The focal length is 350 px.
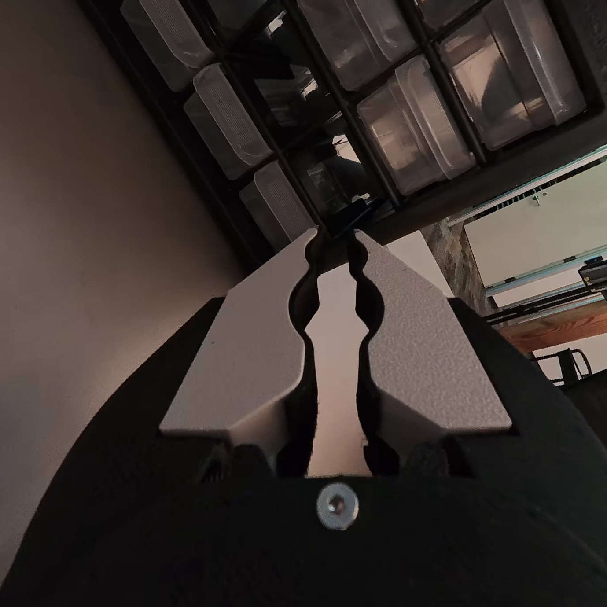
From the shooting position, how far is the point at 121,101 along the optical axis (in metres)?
0.20

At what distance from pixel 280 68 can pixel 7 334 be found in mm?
194

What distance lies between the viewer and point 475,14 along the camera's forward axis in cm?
12.2

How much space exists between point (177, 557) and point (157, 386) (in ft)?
0.11

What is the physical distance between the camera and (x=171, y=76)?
0.655 feet

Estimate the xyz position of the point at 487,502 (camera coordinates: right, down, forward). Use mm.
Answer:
(27, 28, 52)

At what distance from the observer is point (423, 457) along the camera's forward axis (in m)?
0.06

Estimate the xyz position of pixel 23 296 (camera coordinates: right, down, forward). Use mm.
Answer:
(-105, -5, 149)

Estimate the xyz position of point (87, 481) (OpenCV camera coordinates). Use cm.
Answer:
(-3.4, 2.7, 6.5)

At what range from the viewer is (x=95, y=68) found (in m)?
0.20

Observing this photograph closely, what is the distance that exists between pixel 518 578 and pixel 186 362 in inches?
2.64

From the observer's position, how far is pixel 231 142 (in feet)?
0.63

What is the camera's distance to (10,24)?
0.562 ft

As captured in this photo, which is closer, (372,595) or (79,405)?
(372,595)

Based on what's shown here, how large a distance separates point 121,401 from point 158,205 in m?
0.15

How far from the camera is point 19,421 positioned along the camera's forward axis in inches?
5.51

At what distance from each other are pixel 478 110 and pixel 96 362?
19.5 centimetres

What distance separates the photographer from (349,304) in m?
0.32

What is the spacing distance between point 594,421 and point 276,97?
35.57 inches
